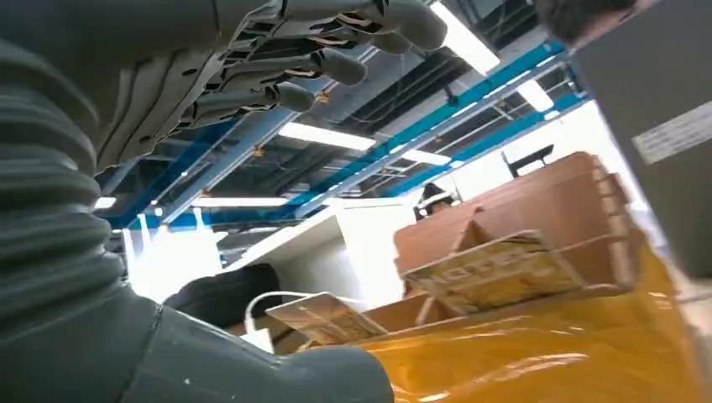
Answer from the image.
1. Along the viewing direction, how far away is the surface at 530,340 (cm)? Tell me briefly.
Depth: 15.8 centimeters.
2. Need depth of the surface at 535,318 from the camera. Answer in cm. Tell me briefly.
15.6 centimeters.
3. So is the surface at 583,314 further from the camera than 20 centimeters, would you say? True or false?
false
4. Distance from camera: which is greater, the surface at 472,342 or the surface at 609,342? Tell me briefly.
The surface at 472,342.
5. how far is it the surface at 472,342 to the surface at 609,342
Answer in cm. Tell me briefly.
Best guess: 5.6 centimeters.
6. the depth at the surface at 659,385 (cm)? Tell me briefly.
That's 13.1 centimeters.
7. Is the gap between the camera and the surface at 633,280 smaller than 28 centimeters? True or false?
true
